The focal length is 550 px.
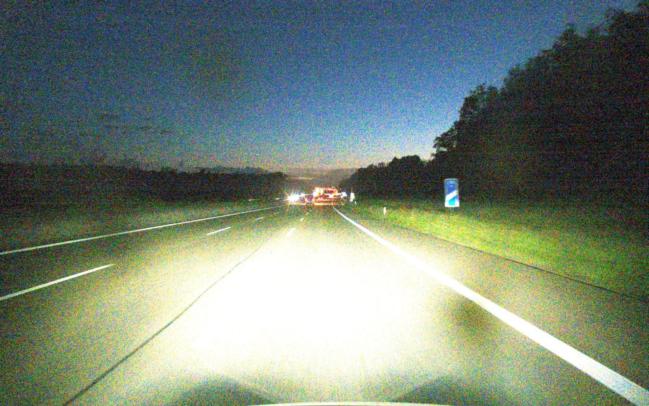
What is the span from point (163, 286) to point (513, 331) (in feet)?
19.6

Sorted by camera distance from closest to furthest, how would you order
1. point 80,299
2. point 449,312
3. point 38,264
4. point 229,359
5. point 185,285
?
point 229,359
point 449,312
point 80,299
point 185,285
point 38,264

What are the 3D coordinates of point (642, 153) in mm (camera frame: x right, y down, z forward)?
(15514, -2201, 27062)

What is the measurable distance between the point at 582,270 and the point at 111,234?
711 inches

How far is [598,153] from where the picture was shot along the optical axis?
30.9 meters

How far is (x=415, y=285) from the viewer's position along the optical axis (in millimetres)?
10113

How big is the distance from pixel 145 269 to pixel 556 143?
30.6m

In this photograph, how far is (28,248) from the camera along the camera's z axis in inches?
640

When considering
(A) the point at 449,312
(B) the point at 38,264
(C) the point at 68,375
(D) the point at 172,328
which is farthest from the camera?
(B) the point at 38,264

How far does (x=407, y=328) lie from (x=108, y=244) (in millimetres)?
13990

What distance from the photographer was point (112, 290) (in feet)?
29.7

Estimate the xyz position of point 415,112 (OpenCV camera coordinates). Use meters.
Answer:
(4.79, -4.63, 30.63)

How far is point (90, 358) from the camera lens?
5200 mm

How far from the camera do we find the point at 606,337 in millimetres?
6345

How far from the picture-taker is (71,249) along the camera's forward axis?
16.2 meters

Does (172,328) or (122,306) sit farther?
(122,306)

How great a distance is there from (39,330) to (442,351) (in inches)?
178

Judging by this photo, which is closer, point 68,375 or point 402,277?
point 68,375

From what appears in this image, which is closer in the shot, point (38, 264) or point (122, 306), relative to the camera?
point (122, 306)

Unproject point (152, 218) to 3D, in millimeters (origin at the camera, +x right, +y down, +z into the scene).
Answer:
(-10308, 1046, 31668)

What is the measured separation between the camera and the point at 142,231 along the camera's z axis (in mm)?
24564

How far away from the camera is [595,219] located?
17735 millimetres

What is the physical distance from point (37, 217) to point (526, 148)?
31787 millimetres
